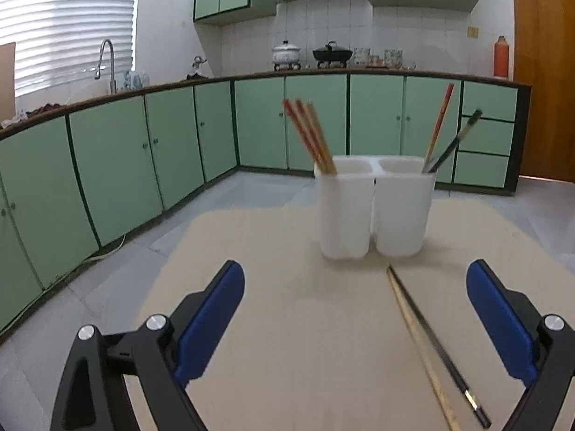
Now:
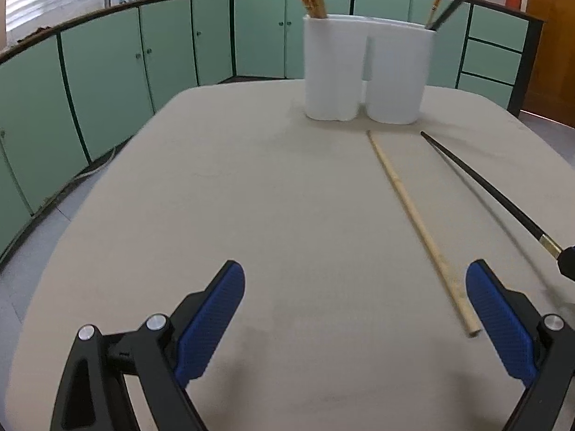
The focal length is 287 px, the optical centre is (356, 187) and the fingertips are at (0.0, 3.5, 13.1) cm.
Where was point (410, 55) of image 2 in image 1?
[413, 196]
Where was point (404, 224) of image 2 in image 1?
[415, 365]
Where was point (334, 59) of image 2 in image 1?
[344, 209]
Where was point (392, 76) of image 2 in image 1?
[398, 217]
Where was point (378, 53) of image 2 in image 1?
[384, 196]
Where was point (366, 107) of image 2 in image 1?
[375, 240]
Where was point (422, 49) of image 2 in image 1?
[424, 190]
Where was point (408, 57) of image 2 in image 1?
[412, 199]
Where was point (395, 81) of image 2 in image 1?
[400, 220]
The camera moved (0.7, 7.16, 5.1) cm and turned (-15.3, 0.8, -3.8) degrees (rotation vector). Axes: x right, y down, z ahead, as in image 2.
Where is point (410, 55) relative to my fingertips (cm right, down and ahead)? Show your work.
Match in image 1: (413, 196)
Lens distortion: too large to triangulate
Depth by eye: about 28.6 cm
Right of the camera: about 5.9 cm
Down from the camera: about -14.5 cm
From the fingertips = (right, down, depth) - fingertips = (5.9, -14.5, 28.6) - (0.0, 3.5, 13.1) = (5.9, -18.0, 15.5) cm
If I closed now, would that point be between the fingertips? no
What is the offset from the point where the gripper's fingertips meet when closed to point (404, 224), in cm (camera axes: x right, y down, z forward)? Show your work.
Match in image 1: (415, 365)
Lens distortion: too large to triangulate
Depth by eye: about 20.3 cm
Right of the camera = (x - centre x) * depth / focal length = (404 - 356) * 20.3 / 287 = 3.4 cm
Down from the camera = (y - centre y) * depth / focal length = (224 - 187) * 20.3 / 287 = 2.6 cm
From the fingertips = (right, down, depth) - fingertips = (3.4, 2.6, 20.3) - (0.0, 3.5, 13.1) = (3.4, -0.9, 7.2) cm
If I closed now, would that point be between the fingertips? no
